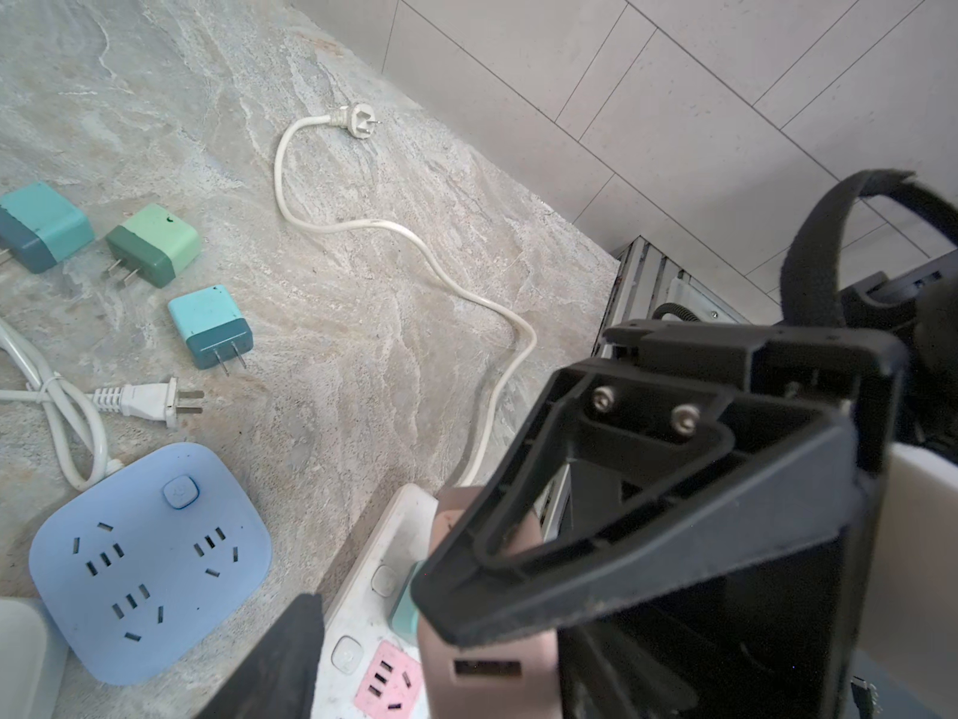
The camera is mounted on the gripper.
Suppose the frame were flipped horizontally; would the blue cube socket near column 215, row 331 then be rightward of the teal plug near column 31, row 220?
No.
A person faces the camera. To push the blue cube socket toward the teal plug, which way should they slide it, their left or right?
Right.
